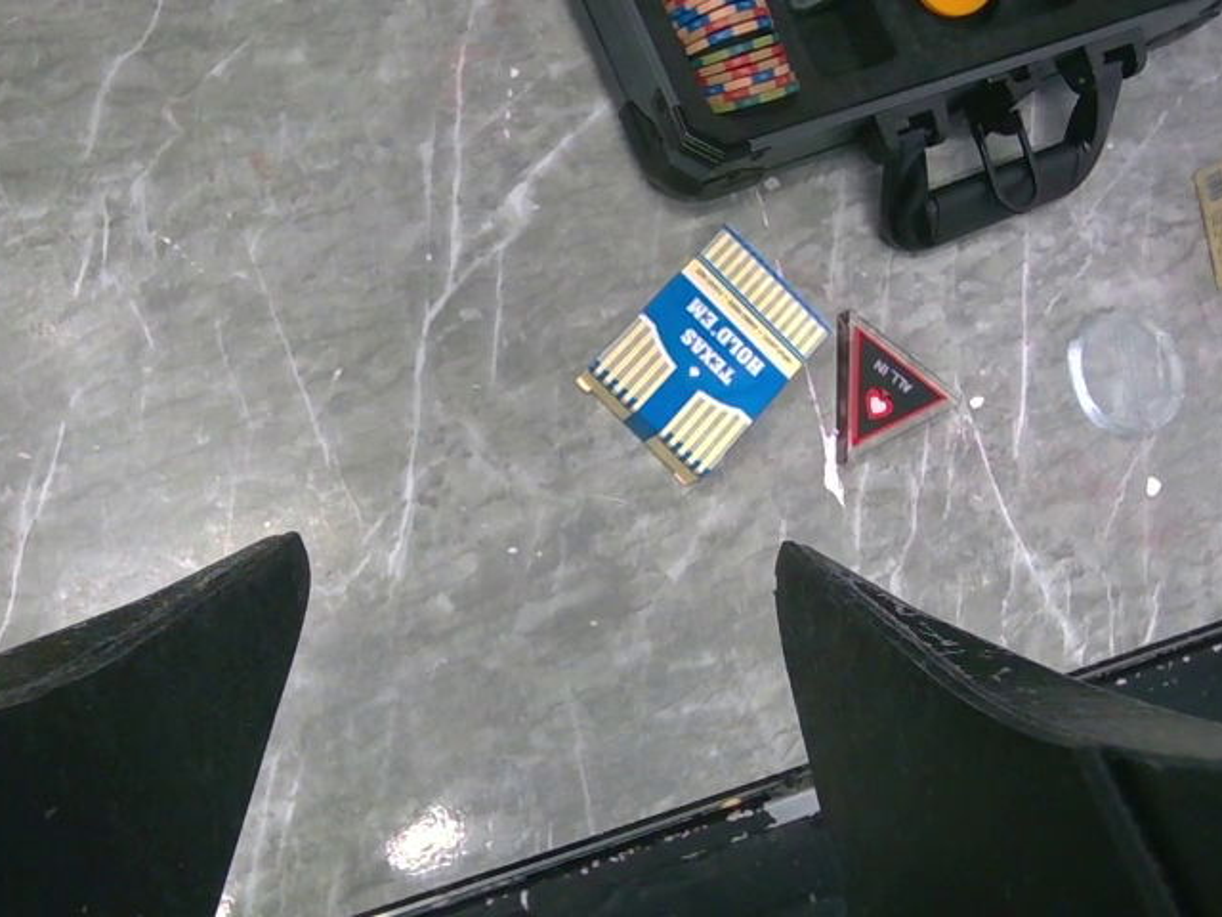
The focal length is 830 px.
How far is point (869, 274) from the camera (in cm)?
38.9
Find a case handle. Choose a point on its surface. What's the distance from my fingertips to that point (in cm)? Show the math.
Where the fingertips would meet: pixel (536, 560), depth ≈ 14.9 cm
Case handle: pixel (928, 214), depth ≈ 37.6 cm
Forward = object depth - fingertip depth = 37.6 - 14.9 = 22.7 cm
Right of the fingertips ≈ 17.0 cm
Down from the fingertips ≈ -13.1 cm
Distance = sqrt(forward^2 + right^2 + down^2) = sqrt(22.7^2 + 17.0^2 + (-13.1)^2) = 31.2 cm
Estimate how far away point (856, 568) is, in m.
0.367
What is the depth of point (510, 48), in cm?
36.5
